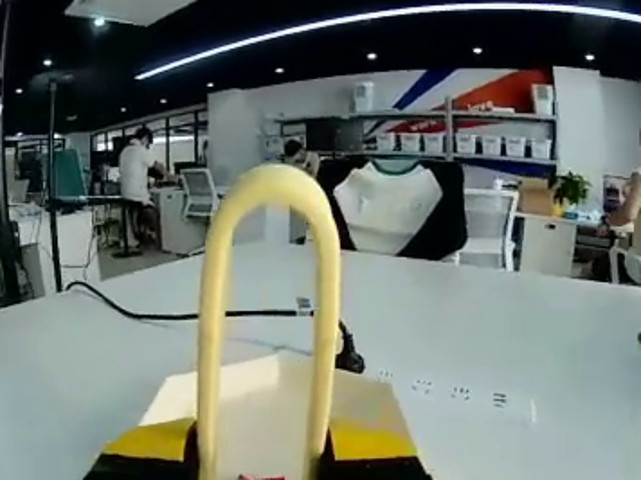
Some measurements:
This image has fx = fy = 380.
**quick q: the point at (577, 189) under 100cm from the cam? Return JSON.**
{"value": false}

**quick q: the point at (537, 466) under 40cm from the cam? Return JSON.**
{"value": true}

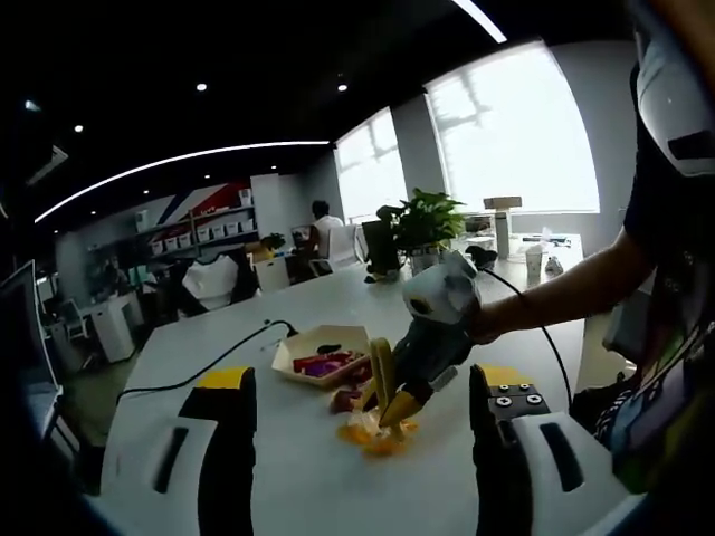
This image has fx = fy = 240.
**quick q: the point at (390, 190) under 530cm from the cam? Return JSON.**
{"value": true}

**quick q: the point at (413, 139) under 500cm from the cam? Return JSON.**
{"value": true}

